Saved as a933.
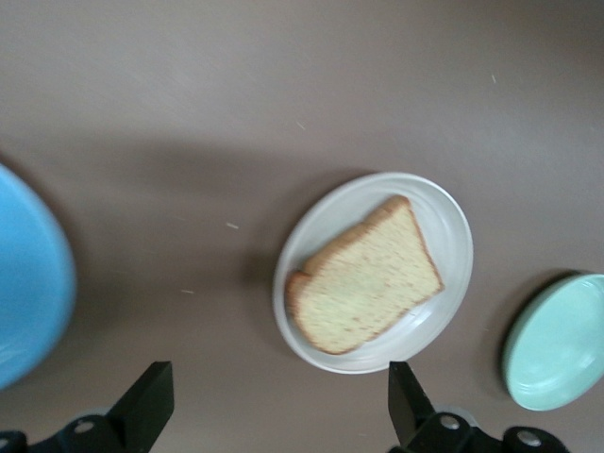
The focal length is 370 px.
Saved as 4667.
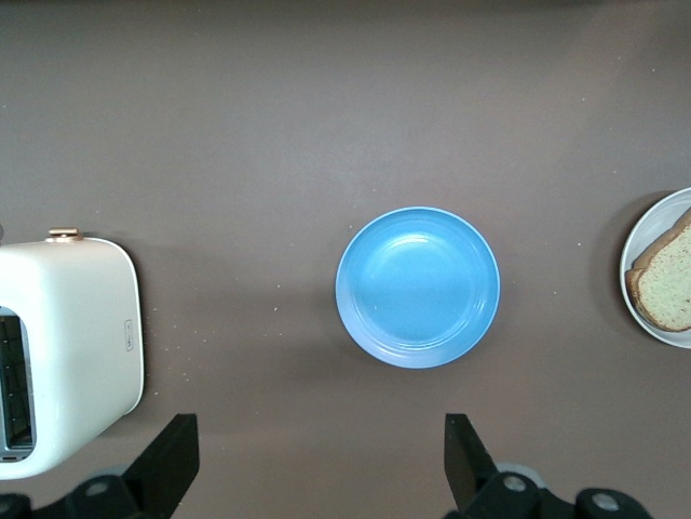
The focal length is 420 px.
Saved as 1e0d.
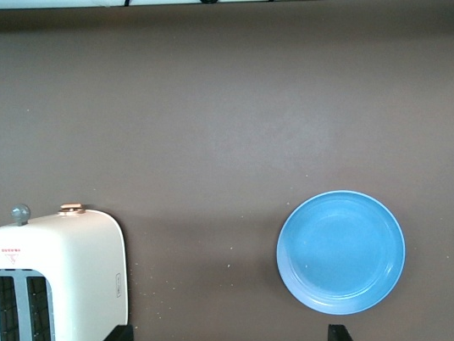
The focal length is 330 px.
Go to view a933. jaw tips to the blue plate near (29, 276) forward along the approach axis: 89 millimetres
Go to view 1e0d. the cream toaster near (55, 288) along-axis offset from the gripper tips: 227 millimetres
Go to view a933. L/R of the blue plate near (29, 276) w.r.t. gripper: left
